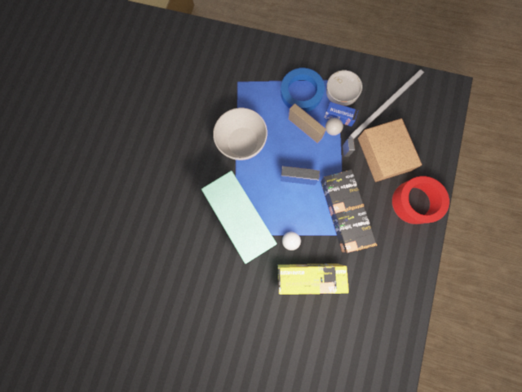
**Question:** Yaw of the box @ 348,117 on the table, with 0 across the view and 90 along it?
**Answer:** 20°

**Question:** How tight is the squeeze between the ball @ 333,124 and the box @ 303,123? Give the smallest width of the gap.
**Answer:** 1.4 cm

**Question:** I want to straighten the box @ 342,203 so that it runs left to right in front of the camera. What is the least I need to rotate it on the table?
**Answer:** 76°

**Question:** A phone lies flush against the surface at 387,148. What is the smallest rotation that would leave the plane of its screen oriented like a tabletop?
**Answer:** 0°

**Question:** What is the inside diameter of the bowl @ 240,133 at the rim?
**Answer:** 12.6 cm

